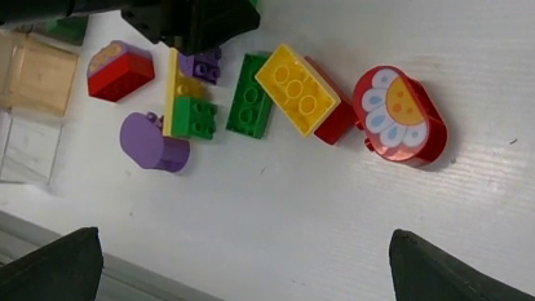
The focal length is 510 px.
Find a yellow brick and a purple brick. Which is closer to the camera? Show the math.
Yellow brick: at (296, 88), depth ≈ 33.8 cm
Purple brick: at (153, 150), depth ≈ 43.1 cm
Comparison: 33.8 < 43.1
Answer: yellow brick
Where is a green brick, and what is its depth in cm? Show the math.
Pixel: (193, 115)
Endpoints: (174, 116), (215, 119)
Size in pixels = √((215 - 174)² + (119 - 116)²) = 41 px
Real size ≈ 3.4 cm
Depth = focal length · real size / size in pixels = 510 · 3.4 / 41 = 42.3 cm
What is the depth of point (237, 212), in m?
0.410
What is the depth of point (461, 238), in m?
0.303
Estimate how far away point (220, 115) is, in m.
0.428
